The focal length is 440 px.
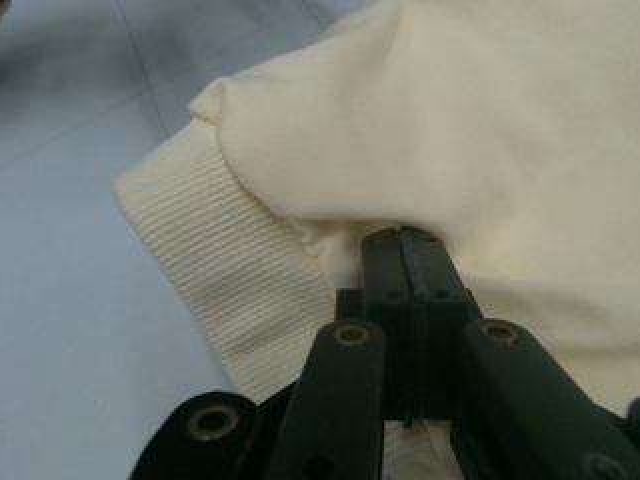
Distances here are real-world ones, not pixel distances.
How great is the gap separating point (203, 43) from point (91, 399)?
18.1 centimetres

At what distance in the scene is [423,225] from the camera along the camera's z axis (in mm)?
118

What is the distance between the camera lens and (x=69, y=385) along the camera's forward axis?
0.556 feet

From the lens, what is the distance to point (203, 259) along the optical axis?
113mm

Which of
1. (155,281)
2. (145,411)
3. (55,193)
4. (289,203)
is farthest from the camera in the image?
(55,193)

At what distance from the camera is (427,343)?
0.257ft

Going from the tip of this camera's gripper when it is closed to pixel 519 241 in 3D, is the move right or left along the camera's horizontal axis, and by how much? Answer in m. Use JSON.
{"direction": "right", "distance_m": 0.045}

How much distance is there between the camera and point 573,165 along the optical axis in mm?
140

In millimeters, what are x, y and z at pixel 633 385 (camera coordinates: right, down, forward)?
(80, 37, 104)

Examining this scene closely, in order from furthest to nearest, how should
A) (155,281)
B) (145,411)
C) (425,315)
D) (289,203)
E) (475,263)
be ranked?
(155,281)
(145,411)
(475,263)
(289,203)
(425,315)

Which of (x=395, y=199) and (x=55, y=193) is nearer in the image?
(x=395, y=199)

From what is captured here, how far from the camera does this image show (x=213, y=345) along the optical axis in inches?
4.94

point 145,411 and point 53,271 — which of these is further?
point 53,271

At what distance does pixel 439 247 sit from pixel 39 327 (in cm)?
16.7

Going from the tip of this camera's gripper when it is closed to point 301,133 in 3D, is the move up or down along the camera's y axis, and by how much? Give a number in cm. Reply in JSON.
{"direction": "up", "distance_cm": 3.2}

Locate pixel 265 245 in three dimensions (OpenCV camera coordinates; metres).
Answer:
(-0.014, 0.001, 0.116)

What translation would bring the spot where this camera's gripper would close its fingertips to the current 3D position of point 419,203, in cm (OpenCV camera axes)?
(0.8, -1.6, 0.5)

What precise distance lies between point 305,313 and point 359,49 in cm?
7.5

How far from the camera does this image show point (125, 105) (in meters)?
0.233

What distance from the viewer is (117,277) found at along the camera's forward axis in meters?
0.186

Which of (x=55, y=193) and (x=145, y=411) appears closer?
(x=145, y=411)

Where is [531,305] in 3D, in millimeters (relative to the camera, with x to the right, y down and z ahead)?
(62, 19, 122)

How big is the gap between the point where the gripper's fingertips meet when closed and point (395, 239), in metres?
0.008

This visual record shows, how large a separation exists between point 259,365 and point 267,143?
0.211ft

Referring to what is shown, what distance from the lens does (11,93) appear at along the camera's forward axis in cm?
26.4

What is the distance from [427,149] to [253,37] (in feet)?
0.486

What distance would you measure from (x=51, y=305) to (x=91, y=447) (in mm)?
64
